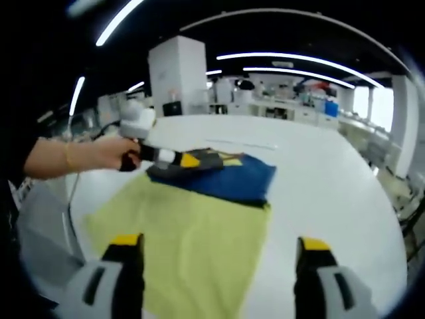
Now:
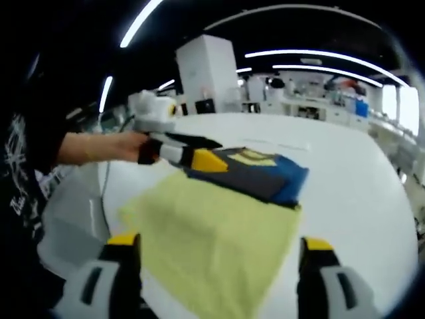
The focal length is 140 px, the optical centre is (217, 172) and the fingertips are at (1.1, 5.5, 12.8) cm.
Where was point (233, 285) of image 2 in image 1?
[208, 290]
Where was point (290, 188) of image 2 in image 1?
[258, 187]
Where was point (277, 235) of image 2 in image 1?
[247, 236]
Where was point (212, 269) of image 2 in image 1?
[184, 275]
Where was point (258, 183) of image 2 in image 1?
[224, 183]
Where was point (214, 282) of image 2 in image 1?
[187, 288]
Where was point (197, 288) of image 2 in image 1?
[171, 296]
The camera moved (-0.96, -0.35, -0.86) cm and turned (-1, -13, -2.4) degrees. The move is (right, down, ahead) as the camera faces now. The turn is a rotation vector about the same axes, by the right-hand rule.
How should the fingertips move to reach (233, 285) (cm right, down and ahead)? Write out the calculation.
Match in image 1: (208, 290)
Lens distortion: too large to triangulate
Depth by eye ~ 13.8 cm
Right of the camera ~ 2.1 cm
Down from the camera ~ 14.8 cm
From the fingertips = (right, down, depth) - fingertips = (2.1, 14.8, 13.8) - (1.1, 5.5, 12.8) = (1.0, 9.3, 1.0) cm
Between the fingers? no
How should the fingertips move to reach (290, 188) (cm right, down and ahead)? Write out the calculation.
Match in image 1: (258, 187)
Lens distortion: small
With the camera's turn undone = (258, 187) rotated by (1, 13, 2.4) degrees = (295, 188)
Shift in x = 295 - 290 = 5 px, too small to triangulate
Depth by eye ~ 26.7 cm
Right of the camera ~ 15.4 cm
Down from the camera ~ 3.4 cm
From the fingertips = (right, down, depth) - fingertips = (15.4, 3.4, 26.7) - (1.1, 5.5, 12.8) = (14.3, -2.1, 13.9) cm
Between the fingers? no
